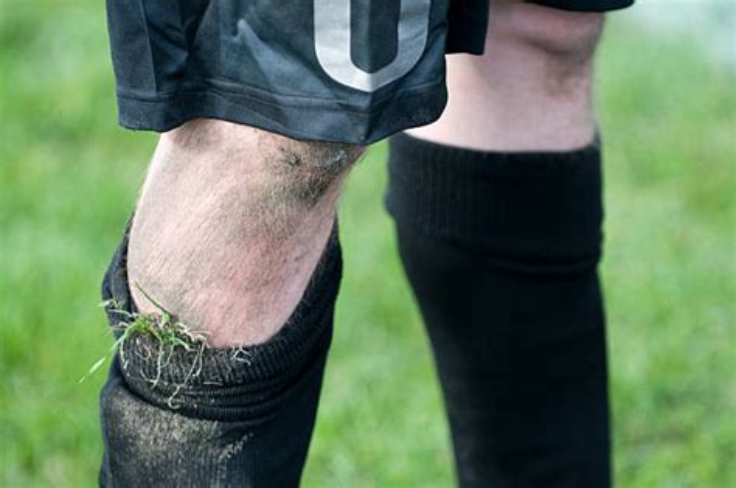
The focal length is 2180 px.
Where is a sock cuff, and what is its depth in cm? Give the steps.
Position in the image: (227, 367)
Endpoints: (115, 367), (329, 333)
Apparent size = √((329 − 115)² + (367 − 333)²) = 217 px
Actual size ≈ 12.6 cm
Depth = focal length × actual size / apparent size = 2180 × 12.6 / 217 = 126.6 cm
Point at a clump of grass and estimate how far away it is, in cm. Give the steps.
Position in the image: (160, 338)
Endpoints: (114, 328), (202, 353)
Apparent size = √((202 − 114)² + (353 − 328)²) = 91 px
Actual size ≈ 5.3 cm
Depth = focal length × actual size / apparent size = 2180 × 5.3 / 91 = 127.0 cm
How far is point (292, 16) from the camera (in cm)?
115.9
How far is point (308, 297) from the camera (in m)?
1.291
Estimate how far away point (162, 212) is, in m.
1.244
